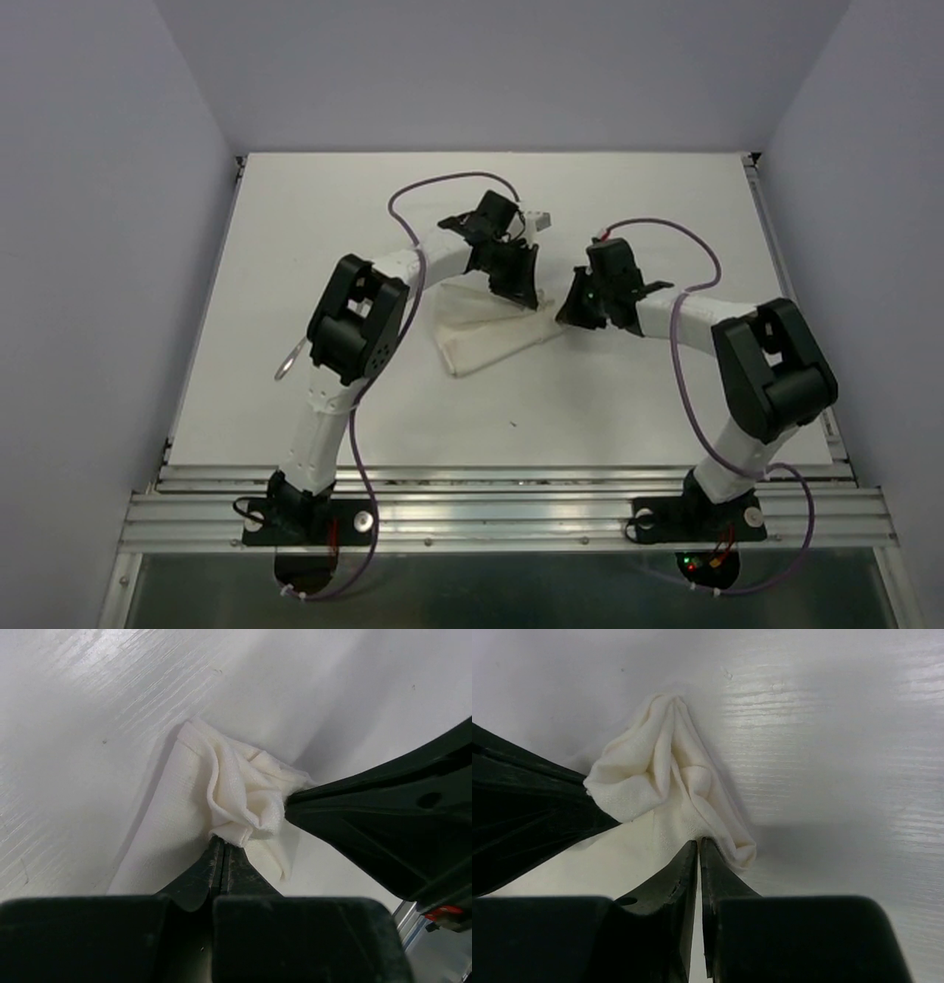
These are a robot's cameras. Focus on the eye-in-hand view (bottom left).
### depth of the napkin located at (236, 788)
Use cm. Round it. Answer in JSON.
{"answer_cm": 14}

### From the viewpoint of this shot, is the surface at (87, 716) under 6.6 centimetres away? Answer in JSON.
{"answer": false}

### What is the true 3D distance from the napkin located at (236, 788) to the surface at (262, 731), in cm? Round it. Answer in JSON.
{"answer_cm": 4}

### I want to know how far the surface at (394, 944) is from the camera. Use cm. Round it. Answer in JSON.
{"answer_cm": 3}

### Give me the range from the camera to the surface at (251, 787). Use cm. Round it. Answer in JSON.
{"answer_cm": 15}

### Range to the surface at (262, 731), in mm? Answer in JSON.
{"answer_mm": 160}

